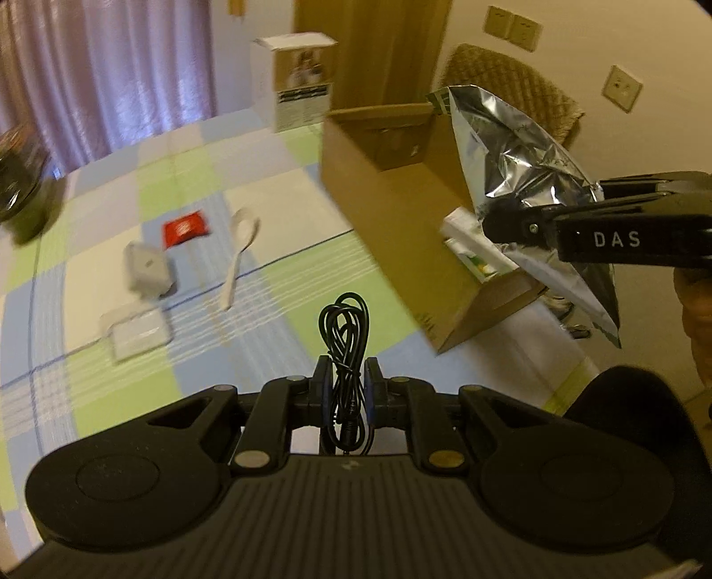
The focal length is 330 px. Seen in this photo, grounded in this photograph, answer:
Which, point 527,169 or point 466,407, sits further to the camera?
point 527,169

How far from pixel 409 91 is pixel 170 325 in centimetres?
96.1

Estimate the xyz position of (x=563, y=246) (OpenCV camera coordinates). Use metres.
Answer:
(0.096, -0.017, 0.129)

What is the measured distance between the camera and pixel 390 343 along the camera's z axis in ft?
1.225

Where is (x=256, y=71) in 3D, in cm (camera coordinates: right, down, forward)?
(-19.6, -43.8, 56.6)

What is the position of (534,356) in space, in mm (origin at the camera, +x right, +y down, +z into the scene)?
(235, 92, 376)

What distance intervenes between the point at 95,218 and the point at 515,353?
67.5 centimetres

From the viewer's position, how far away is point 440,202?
1.753ft

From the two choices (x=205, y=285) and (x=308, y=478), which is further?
(x=205, y=285)

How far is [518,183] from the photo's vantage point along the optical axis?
0.559ft

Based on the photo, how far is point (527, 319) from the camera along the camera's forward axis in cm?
40.9

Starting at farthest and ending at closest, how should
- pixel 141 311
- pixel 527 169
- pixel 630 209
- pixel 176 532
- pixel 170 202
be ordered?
pixel 170 202 > pixel 141 311 > pixel 527 169 > pixel 630 209 > pixel 176 532

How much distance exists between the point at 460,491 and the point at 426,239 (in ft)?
0.906

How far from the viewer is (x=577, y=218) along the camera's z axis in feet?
0.386

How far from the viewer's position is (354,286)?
417 millimetres

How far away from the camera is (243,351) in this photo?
34.9cm

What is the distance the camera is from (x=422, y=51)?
81.8cm

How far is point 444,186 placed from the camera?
1.846 ft

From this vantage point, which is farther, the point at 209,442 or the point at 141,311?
the point at 141,311

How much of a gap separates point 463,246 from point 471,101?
0.287 meters

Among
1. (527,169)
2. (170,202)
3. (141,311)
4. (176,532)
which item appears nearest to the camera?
(176,532)

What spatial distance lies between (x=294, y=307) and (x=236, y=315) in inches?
2.71

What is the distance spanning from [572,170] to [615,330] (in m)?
0.099
